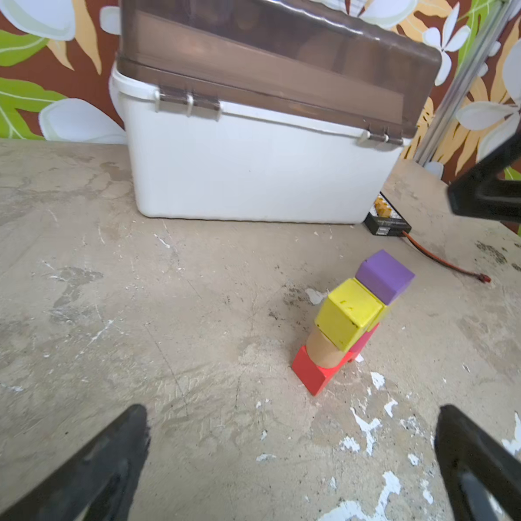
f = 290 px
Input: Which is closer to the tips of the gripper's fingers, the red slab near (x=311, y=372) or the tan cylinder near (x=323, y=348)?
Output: the tan cylinder
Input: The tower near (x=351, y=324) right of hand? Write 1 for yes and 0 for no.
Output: 1
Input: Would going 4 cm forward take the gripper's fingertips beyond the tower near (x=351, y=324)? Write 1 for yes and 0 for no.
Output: 0
